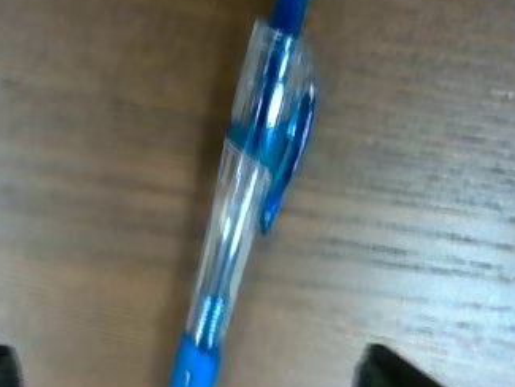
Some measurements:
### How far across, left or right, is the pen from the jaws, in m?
right 0.016 metres

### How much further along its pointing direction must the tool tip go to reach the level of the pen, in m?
0.023 metres

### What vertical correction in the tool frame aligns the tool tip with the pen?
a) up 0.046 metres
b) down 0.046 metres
a

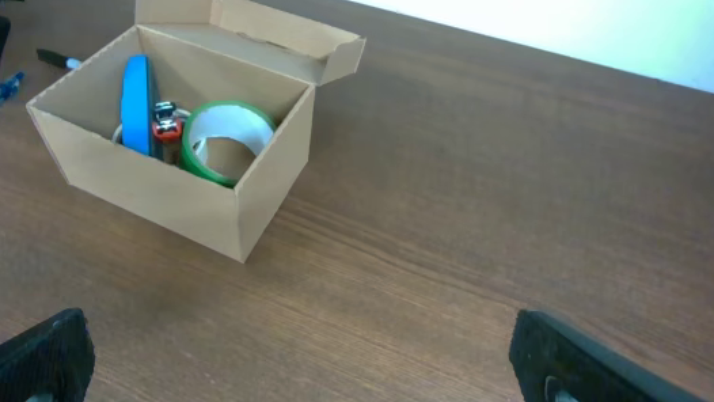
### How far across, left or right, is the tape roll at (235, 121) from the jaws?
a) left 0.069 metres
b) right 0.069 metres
a

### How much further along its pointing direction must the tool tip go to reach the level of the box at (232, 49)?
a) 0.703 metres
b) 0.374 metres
b

